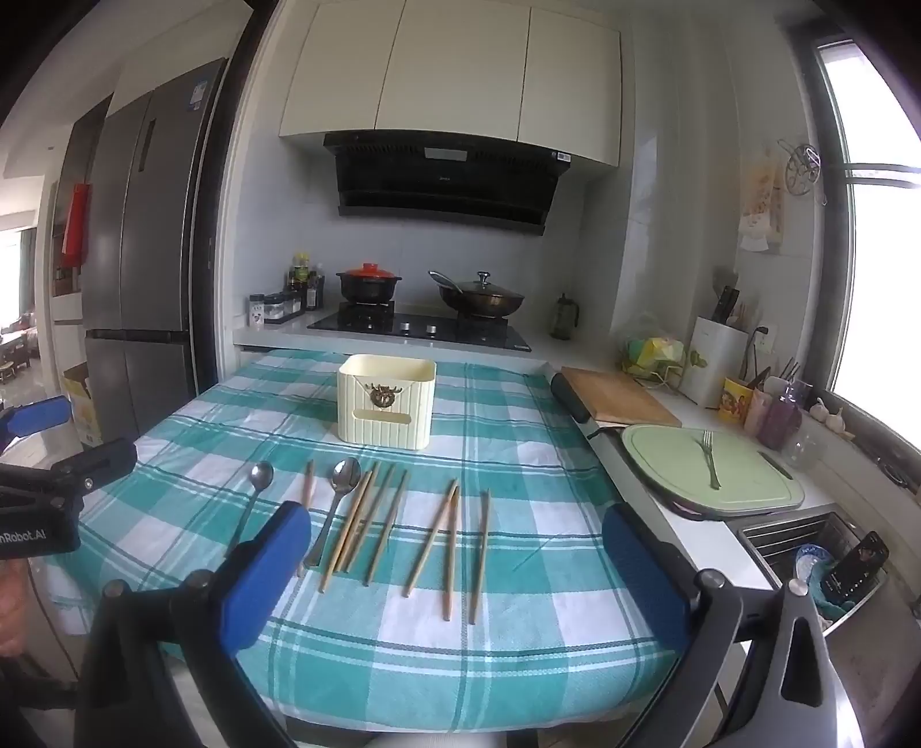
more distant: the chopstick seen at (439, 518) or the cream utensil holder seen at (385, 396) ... The cream utensil holder
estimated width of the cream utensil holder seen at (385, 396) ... 0.16 m
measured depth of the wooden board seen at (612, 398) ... 0.73 m
